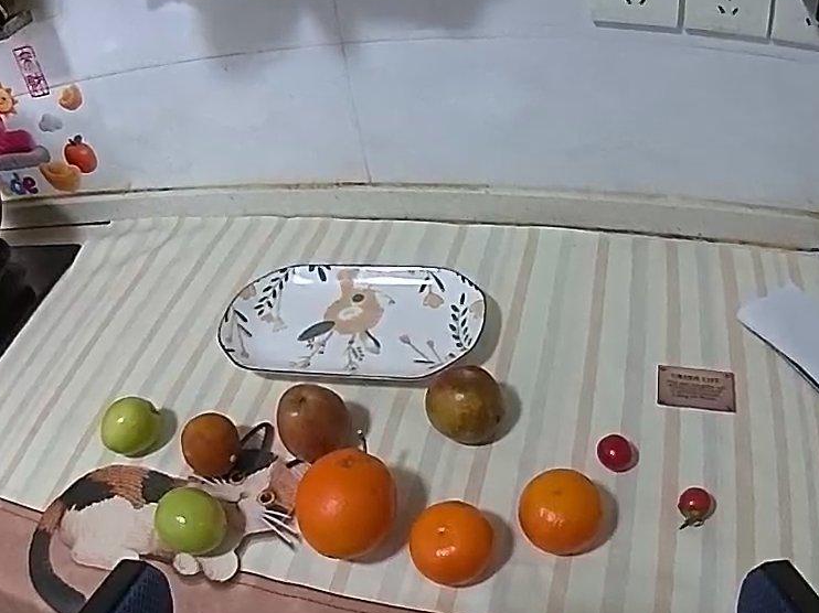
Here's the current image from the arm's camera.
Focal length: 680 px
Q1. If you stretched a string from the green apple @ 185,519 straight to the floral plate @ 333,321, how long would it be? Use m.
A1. about 0.269 meters

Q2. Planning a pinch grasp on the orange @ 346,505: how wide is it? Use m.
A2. about 0.076 meters

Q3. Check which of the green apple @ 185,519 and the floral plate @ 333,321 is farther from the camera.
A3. the floral plate

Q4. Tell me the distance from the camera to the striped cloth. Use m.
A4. about 0.679 meters

